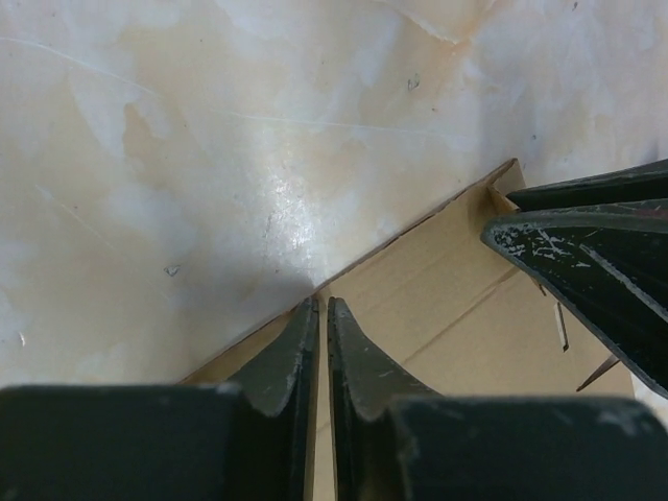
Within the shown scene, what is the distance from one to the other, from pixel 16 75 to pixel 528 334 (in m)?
0.22

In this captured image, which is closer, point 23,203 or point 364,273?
point 23,203

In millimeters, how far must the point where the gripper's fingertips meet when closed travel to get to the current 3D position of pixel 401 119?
70

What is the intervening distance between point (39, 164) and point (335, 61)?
88mm

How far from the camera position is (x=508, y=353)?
0.21m

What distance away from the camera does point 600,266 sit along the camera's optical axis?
0.14m

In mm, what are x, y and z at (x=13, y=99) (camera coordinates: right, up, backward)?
(-76, 36, -103)

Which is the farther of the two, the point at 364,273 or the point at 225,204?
the point at 364,273

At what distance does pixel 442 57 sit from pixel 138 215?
4.48 inches

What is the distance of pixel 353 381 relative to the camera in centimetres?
8.0

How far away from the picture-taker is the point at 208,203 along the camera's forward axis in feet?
0.43

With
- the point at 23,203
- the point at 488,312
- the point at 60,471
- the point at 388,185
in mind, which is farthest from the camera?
the point at 488,312

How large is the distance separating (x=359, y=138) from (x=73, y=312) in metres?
0.10

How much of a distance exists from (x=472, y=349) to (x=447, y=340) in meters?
0.02

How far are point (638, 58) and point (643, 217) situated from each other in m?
0.12

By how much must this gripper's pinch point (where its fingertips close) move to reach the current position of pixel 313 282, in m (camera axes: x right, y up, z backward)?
(-0.003, 0.009, -0.003)

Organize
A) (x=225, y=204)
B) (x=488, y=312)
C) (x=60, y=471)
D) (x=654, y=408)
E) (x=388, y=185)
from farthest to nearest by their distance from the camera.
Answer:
(x=654, y=408), (x=488, y=312), (x=388, y=185), (x=225, y=204), (x=60, y=471)

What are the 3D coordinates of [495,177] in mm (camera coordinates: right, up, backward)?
(64, 29, -182)

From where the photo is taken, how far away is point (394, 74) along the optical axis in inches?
5.92

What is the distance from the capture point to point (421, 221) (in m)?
0.17

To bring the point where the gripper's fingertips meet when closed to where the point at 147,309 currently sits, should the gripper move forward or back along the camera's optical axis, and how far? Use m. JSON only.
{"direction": "back", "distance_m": 0.021}

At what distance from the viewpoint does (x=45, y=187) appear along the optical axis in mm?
110

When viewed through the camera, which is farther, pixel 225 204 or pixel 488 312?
pixel 488 312

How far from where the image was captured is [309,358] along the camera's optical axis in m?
0.10

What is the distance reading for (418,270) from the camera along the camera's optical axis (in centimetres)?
17.3

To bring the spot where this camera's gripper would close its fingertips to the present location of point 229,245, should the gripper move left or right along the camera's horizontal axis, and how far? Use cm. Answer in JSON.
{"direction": "left", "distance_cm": 2.8}

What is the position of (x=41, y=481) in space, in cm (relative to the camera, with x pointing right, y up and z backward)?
(-1.9, -1.5, -2.9)
